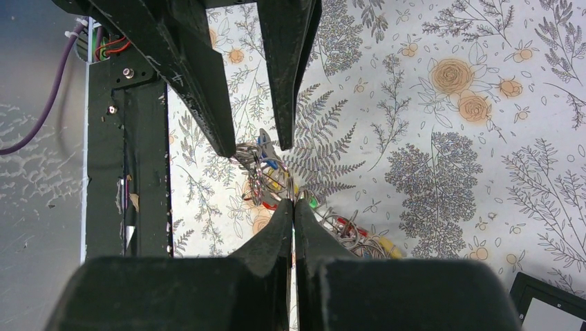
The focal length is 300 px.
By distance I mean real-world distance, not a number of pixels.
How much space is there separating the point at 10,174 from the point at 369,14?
0.538 m

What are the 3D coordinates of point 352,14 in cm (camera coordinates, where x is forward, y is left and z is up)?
(34.7, -6.6, 18.1)

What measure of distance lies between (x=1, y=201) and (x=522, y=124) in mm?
659

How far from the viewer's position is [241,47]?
1.230 ft

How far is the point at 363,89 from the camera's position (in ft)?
1.078

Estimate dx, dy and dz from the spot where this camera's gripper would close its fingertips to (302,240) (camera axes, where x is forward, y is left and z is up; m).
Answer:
(-0.058, -0.003, -0.004)

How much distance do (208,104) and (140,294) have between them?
0.115m

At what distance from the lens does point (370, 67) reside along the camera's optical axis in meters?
0.331

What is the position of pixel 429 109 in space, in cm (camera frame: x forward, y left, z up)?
(30.9, -13.9, 6.2)

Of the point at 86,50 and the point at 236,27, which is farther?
the point at 86,50

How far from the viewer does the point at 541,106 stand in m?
0.284

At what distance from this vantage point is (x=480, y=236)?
278mm

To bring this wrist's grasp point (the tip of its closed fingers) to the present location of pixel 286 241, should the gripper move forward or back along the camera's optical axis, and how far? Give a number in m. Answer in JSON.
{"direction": "back", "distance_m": 0.056}

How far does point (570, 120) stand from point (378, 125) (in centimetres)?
17.4

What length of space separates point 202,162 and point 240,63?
13.2cm

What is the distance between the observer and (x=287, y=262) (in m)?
0.080

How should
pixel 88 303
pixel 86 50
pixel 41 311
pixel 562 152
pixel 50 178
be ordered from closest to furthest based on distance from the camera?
pixel 88 303 → pixel 562 152 → pixel 41 311 → pixel 50 178 → pixel 86 50

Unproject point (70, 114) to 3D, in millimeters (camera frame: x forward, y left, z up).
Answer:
(420, 321, 78)

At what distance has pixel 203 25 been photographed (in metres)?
0.137

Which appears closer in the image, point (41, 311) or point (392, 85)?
point (392, 85)

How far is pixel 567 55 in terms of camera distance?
286mm

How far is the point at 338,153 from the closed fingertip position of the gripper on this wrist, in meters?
0.183

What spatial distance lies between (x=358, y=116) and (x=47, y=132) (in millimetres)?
437

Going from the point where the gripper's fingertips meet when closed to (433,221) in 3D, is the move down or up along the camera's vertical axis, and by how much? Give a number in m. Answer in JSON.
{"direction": "down", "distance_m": 0.033}

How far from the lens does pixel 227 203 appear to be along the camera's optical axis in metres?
0.344

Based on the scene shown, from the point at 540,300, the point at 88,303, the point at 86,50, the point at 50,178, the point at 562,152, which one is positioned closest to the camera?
the point at 88,303

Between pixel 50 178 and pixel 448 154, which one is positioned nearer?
pixel 448 154
